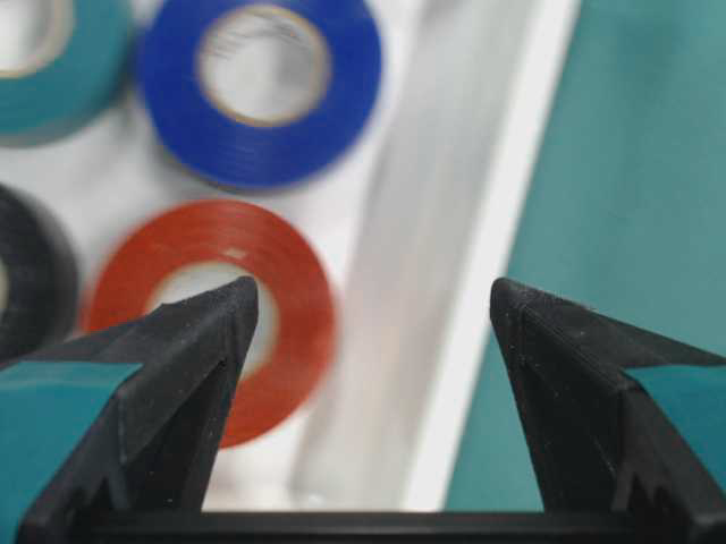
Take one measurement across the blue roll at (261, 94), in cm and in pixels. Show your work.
True size ≈ 6.8 cm
Opposite edges: (144, 94), (376, 94)
Apparent size = 376 − 144 = 232 px
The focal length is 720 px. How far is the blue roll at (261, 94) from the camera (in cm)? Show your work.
Distance from the camera = focal length × true size / apparent size = 720 × 6.8 / 232 = 21.1 cm
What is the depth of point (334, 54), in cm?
21.5
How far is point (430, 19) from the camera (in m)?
0.23
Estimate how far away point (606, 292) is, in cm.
23.4
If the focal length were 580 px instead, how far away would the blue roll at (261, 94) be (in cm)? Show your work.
Distance from the camera = focal length × true size / apparent size = 580 × 6.8 / 232 = 17.0 cm
